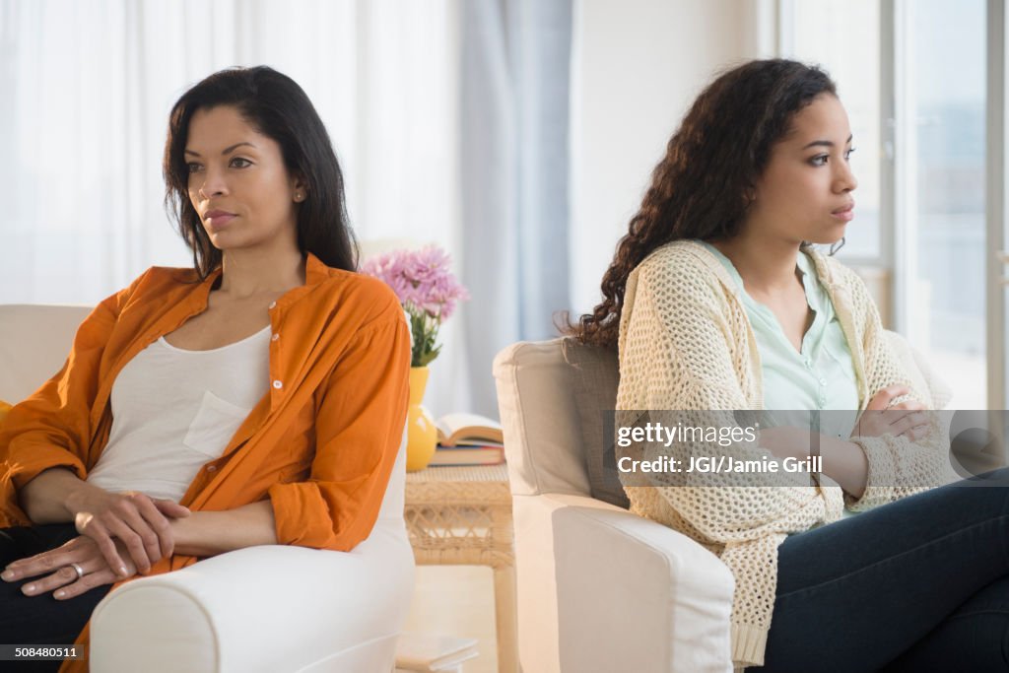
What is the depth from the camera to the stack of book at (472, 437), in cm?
529.1
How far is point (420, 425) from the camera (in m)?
5.125
